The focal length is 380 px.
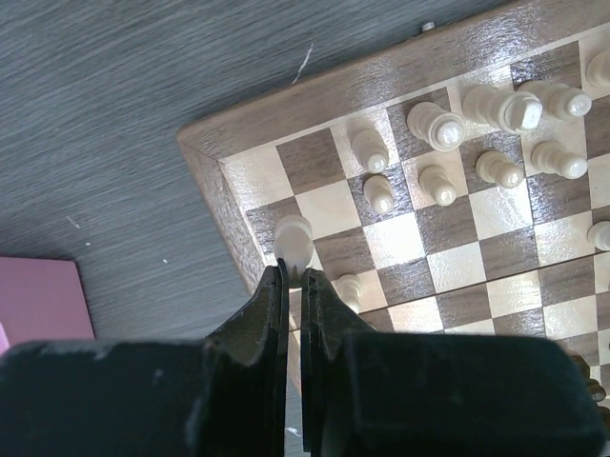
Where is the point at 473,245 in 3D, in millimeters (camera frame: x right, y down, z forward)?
(97, 8, 216)

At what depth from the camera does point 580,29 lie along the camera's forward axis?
0.170 metres

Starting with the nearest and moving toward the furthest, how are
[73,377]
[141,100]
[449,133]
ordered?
1. [73,377]
2. [449,133]
3. [141,100]

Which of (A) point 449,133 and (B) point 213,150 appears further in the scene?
(B) point 213,150

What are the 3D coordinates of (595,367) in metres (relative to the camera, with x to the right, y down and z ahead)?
(0.193, 0.092, 0.247)

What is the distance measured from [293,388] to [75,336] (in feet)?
0.554

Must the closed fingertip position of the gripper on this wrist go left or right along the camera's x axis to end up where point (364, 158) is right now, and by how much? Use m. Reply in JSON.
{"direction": "right", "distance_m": 0.029}

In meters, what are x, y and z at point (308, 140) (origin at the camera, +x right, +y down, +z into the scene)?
(0.001, -0.048, 0.198)

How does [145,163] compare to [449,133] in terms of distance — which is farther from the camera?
[145,163]

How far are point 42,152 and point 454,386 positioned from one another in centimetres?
28.0

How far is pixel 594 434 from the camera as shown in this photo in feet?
0.095

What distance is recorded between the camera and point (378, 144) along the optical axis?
16.8cm

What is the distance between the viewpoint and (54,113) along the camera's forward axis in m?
0.226

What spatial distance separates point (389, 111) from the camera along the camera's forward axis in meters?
0.190

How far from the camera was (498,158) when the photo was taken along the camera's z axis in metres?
0.186

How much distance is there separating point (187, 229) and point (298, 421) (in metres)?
0.193

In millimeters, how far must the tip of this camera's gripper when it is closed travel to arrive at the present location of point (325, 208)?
72

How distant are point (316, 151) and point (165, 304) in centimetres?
16.7

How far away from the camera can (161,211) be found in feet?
0.813

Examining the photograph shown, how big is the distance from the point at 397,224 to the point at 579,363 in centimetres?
15.5

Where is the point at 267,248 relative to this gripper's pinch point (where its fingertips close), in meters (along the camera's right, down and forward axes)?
(-0.020, -0.007, 0.077)

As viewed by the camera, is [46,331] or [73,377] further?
[46,331]

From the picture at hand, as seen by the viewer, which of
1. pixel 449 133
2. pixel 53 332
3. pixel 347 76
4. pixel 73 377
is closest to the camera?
pixel 73 377

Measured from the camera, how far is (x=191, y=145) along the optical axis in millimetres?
204

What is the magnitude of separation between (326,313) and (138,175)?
0.192m

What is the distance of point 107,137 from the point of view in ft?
0.754

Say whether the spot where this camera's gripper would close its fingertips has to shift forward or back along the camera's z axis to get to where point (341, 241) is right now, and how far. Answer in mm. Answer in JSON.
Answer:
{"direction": "forward", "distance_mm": 71}
